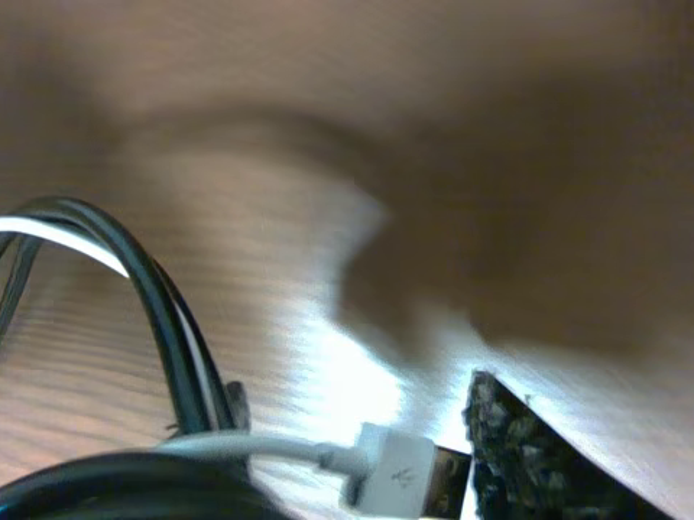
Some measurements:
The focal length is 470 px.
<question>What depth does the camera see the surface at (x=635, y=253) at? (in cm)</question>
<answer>The surface at (x=635, y=253) sits about 10.0cm away.</answer>
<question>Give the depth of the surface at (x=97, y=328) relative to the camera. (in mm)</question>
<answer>It's 152mm away.</answer>
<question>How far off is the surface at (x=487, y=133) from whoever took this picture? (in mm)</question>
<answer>105mm from the camera.</answer>
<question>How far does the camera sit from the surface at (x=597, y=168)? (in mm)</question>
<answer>That's 99mm.</answer>
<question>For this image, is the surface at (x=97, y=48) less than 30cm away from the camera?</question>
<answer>yep</answer>
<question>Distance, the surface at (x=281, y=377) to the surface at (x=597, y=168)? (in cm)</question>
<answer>I'd say 9.6cm.</answer>
